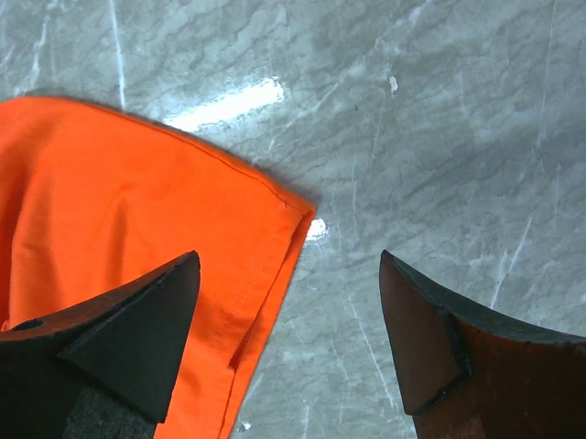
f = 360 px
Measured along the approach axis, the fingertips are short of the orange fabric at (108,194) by 7.8 cm.
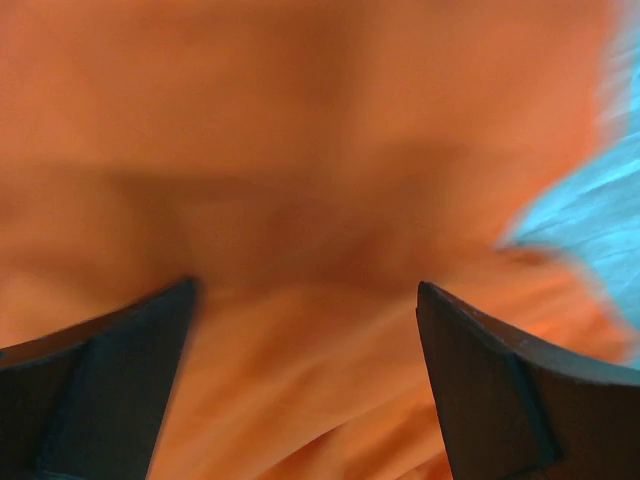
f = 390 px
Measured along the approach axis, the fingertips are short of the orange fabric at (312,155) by 3.4 cm.
